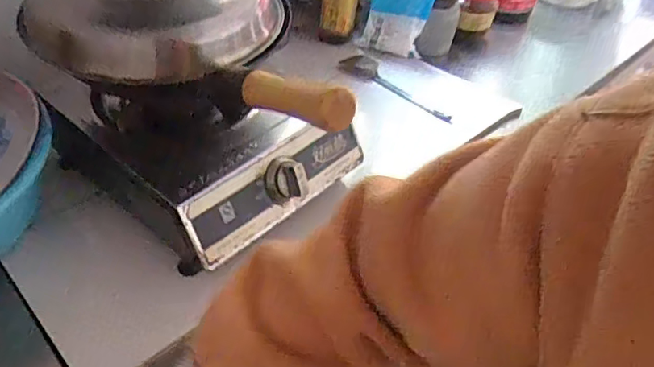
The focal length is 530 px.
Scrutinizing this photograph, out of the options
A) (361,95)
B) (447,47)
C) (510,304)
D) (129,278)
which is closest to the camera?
(510,304)

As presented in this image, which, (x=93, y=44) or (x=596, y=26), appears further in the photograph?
(x=596, y=26)

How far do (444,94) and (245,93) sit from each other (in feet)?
2.040

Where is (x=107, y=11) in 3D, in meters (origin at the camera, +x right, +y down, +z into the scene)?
(-0.223, -0.174, 0.515)

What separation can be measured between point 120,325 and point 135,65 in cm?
34.6

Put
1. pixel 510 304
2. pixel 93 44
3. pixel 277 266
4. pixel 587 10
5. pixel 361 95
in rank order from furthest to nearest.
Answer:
pixel 587 10 → pixel 361 95 → pixel 93 44 → pixel 277 266 → pixel 510 304

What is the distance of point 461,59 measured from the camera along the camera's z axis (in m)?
1.142

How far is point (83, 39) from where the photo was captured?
0.527 meters

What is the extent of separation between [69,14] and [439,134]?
0.721 m

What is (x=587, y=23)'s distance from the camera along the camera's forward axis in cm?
132.0

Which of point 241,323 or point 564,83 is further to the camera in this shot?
point 564,83

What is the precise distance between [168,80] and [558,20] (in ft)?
3.325

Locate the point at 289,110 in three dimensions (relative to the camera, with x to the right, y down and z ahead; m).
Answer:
(-0.034, -0.060, 0.445)

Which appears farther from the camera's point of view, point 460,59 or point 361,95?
point 460,59

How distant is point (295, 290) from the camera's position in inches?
13.32

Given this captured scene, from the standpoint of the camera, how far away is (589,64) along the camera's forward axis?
4.664 feet

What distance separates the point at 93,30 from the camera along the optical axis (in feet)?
1.712

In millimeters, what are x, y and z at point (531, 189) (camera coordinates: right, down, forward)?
(79, 3, 234)

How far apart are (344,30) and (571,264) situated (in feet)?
2.867

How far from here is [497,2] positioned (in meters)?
1.112

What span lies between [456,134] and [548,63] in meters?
0.420

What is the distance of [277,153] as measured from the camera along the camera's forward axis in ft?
2.097

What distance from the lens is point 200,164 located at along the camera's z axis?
617mm
